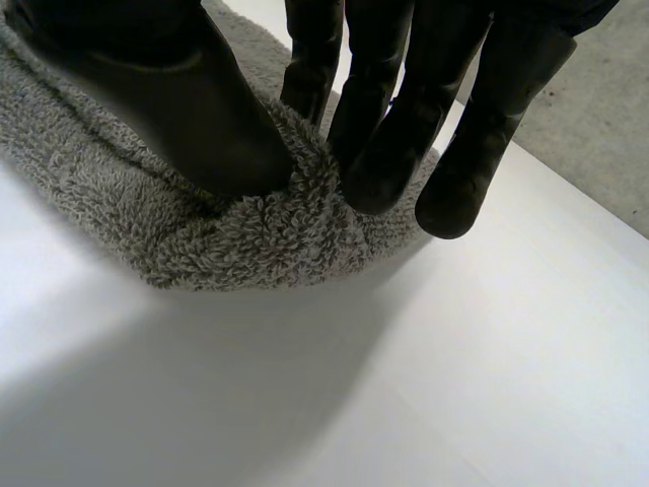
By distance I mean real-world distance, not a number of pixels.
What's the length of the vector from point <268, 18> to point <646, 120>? Looks like 49.6 centimeters.
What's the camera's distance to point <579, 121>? 53.5 centimeters, roughly.
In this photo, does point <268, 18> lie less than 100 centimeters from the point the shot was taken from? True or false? True.
